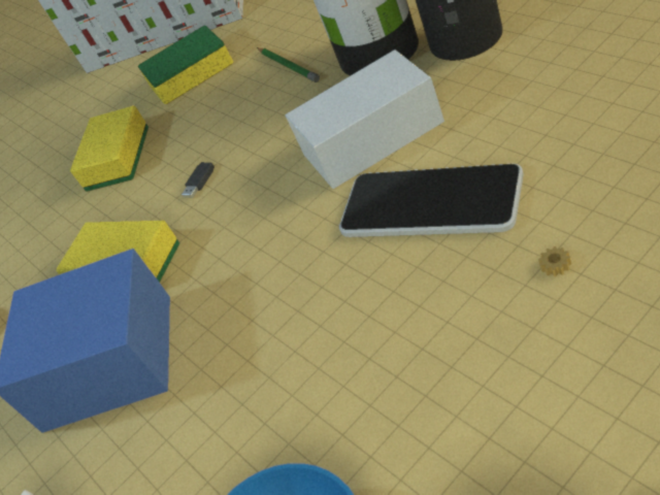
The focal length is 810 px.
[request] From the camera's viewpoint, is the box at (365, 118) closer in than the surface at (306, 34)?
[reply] yes
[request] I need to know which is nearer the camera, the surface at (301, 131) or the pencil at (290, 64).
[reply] the surface at (301, 131)
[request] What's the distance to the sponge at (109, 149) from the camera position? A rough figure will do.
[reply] ~0.85 m
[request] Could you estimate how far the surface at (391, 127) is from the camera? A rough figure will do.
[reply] ~0.72 m
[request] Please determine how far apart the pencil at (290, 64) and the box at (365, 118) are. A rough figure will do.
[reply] ~0.22 m
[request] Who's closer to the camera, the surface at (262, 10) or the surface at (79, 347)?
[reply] the surface at (79, 347)
